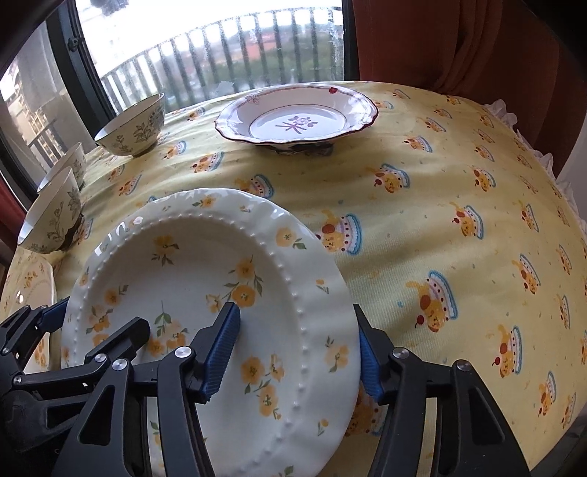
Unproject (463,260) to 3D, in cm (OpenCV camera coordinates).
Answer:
(12.1, 0.7, 12.5)

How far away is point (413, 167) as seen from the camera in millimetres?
176

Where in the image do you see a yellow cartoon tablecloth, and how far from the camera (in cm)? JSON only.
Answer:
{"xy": [440, 238], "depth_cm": 13.6}

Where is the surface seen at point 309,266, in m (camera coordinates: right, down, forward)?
(0.008, 0.007, 0.101)

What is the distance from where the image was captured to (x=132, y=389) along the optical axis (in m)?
0.05

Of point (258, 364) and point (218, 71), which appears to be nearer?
point (258, 364)

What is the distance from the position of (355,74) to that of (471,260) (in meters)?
0.50

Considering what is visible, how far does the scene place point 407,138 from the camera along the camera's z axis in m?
0.20

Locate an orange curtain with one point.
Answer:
[458,40]

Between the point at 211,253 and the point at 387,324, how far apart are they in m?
0.11

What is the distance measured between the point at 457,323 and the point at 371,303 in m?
0.06

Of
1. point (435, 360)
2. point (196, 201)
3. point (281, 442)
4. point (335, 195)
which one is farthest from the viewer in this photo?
point (335, 195)

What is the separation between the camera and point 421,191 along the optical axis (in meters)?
0.16

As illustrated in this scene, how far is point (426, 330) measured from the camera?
0.11 meters

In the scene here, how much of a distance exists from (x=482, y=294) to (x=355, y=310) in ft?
0.34

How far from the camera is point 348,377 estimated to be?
75 mm

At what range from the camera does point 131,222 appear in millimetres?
129

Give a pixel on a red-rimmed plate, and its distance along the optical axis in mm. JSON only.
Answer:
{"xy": [297, 113], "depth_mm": 245}

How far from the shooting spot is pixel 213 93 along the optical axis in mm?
471
